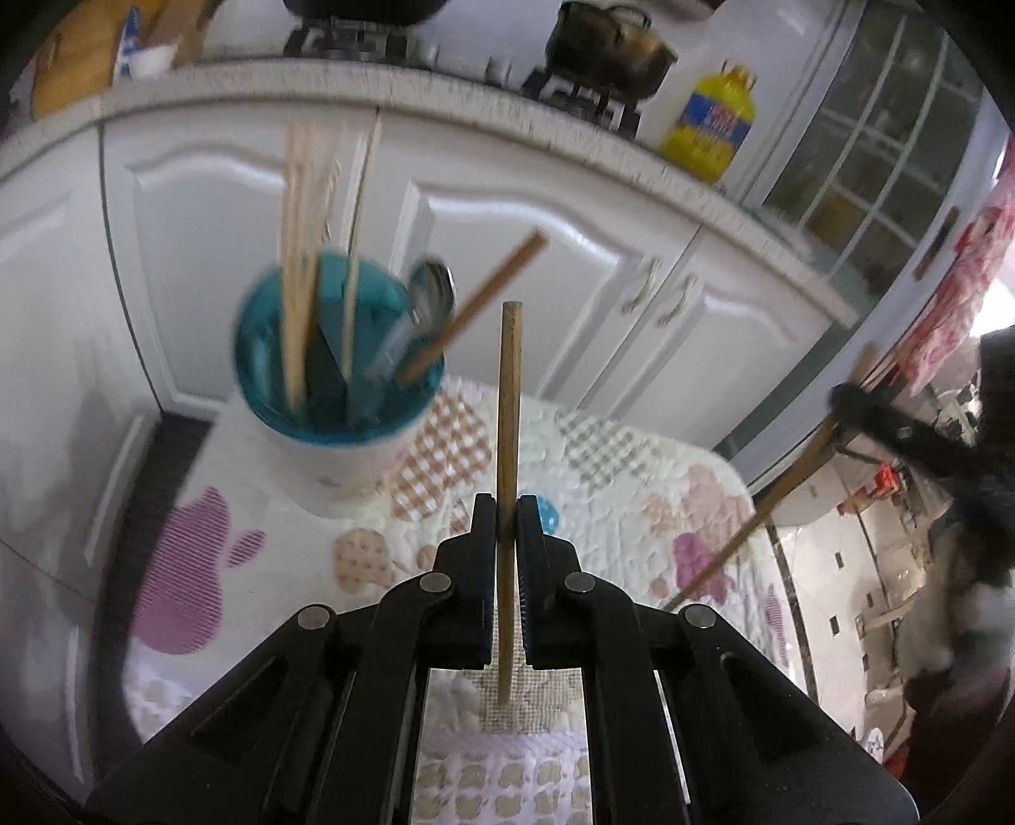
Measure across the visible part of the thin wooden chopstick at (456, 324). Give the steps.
Actual size ≈ 11.4 cm
Edges: (400, 384), (542, 234)
Apparent size = sqrt((542 - 400)^2 + (384 - 234)^2) = 207 px
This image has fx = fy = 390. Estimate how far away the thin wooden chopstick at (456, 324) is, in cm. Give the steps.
Depth = focal length * actual size / apparent size = 390 * 11.4 / 207 = 21.5 cm
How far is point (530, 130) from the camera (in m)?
0.335
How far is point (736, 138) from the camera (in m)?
0.628
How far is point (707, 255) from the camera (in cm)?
48.5
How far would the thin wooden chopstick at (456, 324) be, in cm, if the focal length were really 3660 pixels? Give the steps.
Depth = focal length * actual size / apparent size = 3660 * 11.4 / 207 = 201.6 cm
